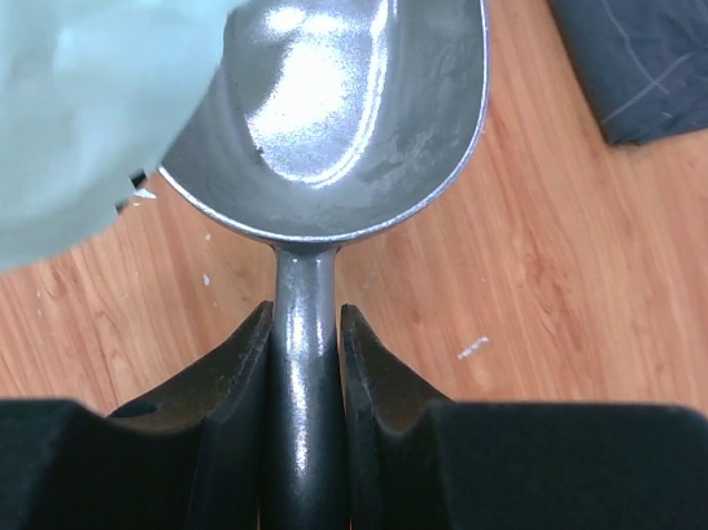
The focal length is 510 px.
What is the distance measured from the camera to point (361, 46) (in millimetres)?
141

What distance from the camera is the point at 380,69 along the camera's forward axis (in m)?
0.14

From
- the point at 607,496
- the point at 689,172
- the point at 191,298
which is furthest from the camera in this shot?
the point at 689,172

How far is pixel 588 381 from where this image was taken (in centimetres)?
38.3

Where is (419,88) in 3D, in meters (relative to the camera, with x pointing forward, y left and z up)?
(0.132, -0.017, 0.046)

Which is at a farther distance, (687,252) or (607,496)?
(687,252)

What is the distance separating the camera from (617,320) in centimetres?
39.3

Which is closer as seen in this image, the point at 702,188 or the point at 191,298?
the point at 191,298

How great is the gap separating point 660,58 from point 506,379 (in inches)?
10.51

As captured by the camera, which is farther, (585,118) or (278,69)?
(585,118)

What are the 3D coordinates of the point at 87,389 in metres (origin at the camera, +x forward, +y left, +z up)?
(0.282, 0.153, -0.071)

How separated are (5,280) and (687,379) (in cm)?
48.7

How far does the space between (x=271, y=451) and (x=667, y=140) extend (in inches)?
17.04

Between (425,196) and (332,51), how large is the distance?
0.188 ft

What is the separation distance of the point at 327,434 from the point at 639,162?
0.40 meters

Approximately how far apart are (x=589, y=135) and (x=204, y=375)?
0.38 m

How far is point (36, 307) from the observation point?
0.904 ft

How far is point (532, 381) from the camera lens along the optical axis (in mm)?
369

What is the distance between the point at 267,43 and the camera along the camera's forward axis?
0.14m

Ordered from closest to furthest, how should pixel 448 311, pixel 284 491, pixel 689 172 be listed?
pixel 284 491 → pixel 448 311 → pixel 689 172

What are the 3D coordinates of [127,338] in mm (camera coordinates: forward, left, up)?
(290, 132, -43)

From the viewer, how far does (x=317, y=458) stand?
103 millimetres

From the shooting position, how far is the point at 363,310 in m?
0.33
